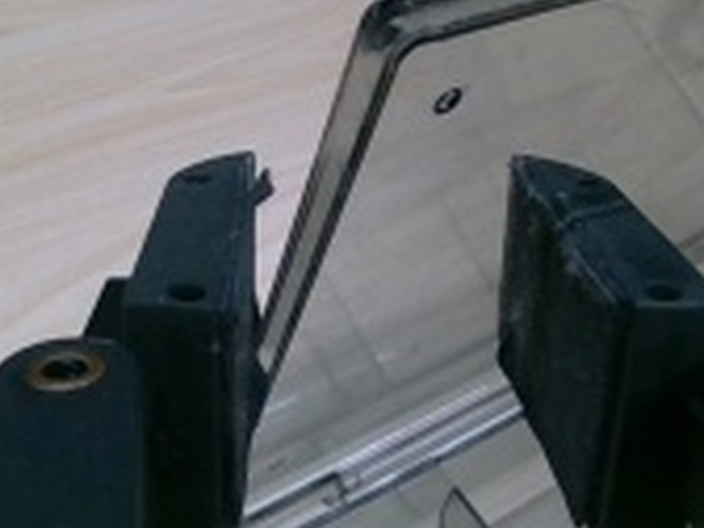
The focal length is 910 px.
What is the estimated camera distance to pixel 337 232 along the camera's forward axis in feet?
0.312

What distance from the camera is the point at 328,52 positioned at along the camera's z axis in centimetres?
35.4

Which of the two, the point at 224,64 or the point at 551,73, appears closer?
the point at 551,73

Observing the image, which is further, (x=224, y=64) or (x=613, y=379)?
(x=224, y=64)

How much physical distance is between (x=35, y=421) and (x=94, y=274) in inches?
8.01

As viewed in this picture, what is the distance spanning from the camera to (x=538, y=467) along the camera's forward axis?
0.789ft

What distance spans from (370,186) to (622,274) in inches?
1.01

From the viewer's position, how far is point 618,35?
96 mm

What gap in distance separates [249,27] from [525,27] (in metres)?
0.287

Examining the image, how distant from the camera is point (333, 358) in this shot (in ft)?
0.419

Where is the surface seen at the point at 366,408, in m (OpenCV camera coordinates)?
(0.003, 0.027, 0.170)

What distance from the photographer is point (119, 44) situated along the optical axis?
1.107 ft

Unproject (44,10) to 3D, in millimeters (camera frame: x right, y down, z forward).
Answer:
(-119, -98, 343)

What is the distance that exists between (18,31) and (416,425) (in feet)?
0.764

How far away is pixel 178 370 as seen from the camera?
7.8 cm

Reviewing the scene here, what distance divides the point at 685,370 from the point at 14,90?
283mm

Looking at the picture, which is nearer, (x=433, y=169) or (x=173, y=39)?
(x=433, y=169)

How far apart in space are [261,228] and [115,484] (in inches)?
8.96

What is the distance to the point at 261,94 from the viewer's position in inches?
13.00

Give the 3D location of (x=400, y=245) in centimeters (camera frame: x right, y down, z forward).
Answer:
(0.5, -0.2, 10.4)

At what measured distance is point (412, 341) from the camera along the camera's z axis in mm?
147
